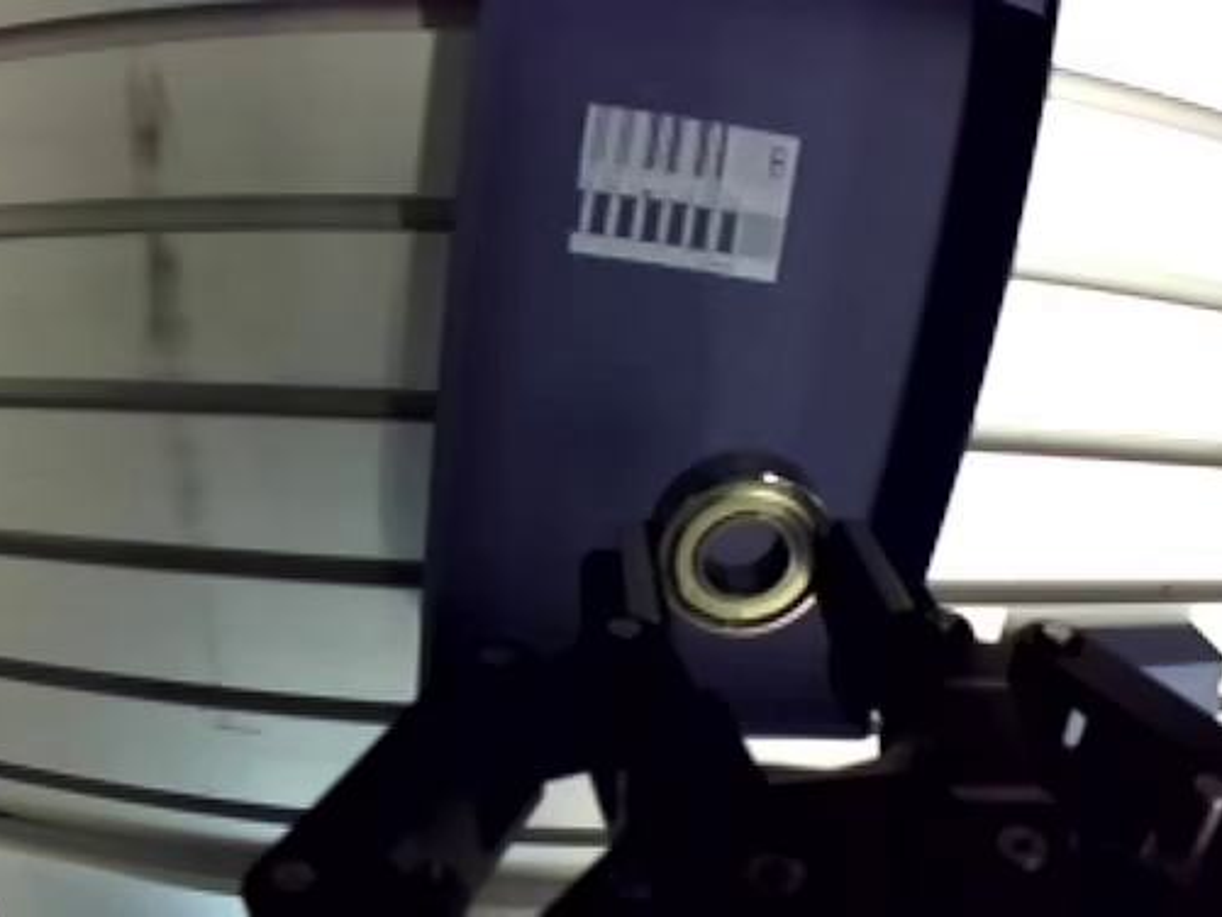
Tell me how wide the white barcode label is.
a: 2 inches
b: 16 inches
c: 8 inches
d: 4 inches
a
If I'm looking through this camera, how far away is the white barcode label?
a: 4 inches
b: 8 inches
b
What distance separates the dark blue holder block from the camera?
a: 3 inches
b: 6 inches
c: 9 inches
c
